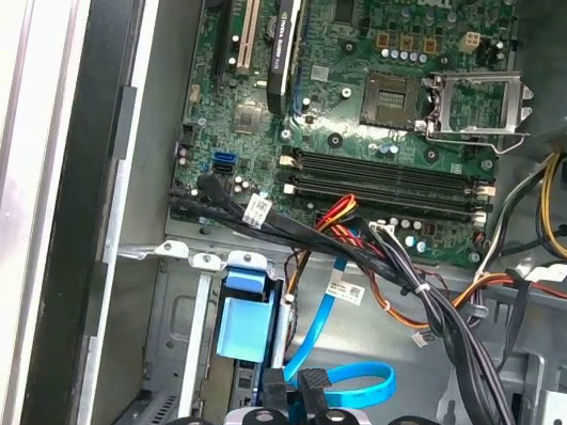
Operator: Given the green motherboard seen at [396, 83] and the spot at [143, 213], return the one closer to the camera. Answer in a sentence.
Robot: Between the green motherboard seen at [396, 83] and the spot at [143, 213], the one closer to the camera is the spot at [143, 213].
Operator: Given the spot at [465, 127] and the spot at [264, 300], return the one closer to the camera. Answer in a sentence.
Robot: Between the spot at [465, 127] and the spot at [264, 300], the one closer to the camera is the spot at [264, 300].
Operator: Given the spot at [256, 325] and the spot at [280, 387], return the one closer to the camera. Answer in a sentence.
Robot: Between the spot at [256, 325] and the spot at [280, 387], the one closer to the camera is the spot at [280, 387].
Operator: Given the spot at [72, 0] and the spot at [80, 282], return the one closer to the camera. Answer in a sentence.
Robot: Between the spot at [72, 0] and the spot at [80, 282], the one closer to the camera is the spot at [80, 282].
